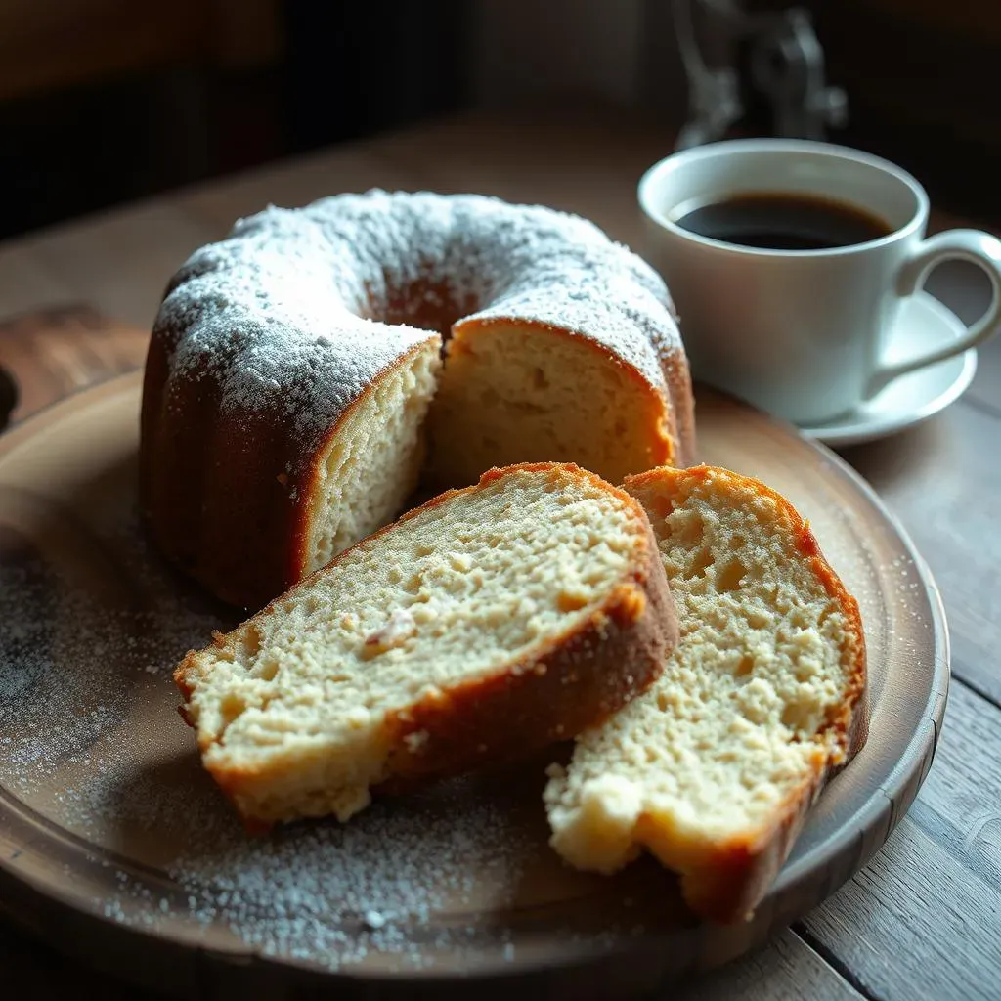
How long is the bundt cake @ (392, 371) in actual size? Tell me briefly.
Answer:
Roughly 175 millimeters at its longest.
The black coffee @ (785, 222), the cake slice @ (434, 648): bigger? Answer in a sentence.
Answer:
I think the cake slice.
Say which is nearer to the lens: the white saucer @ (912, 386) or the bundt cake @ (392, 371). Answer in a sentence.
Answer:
The bundt cake is closer.
